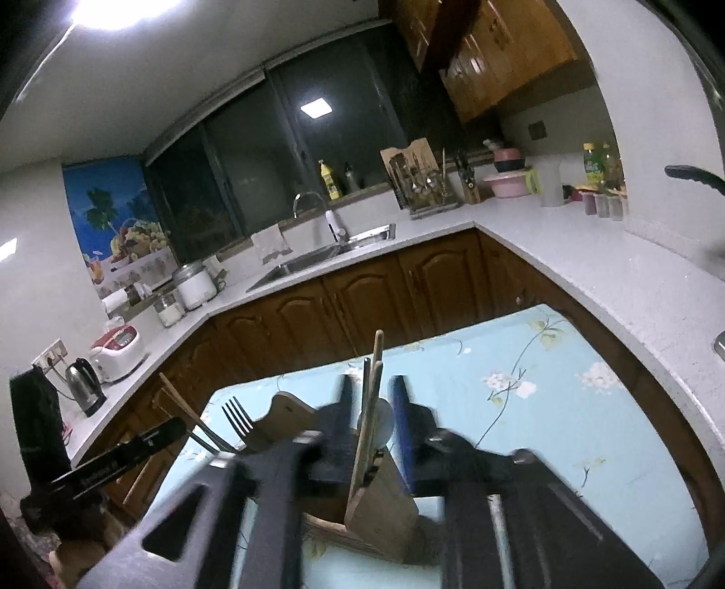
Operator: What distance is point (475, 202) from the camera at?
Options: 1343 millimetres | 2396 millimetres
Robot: 1343 millimetres
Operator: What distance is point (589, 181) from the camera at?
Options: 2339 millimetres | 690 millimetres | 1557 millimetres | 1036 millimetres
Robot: 690 millimetres
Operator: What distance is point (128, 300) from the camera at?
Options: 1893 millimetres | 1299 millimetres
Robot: 1299 millimetres
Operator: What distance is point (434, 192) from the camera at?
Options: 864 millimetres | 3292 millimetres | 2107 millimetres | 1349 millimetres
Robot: 1349 millimetres
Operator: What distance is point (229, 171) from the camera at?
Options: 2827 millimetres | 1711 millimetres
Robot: 1711 millimetres
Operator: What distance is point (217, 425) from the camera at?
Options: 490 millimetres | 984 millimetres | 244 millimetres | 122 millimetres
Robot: 490 millimetres
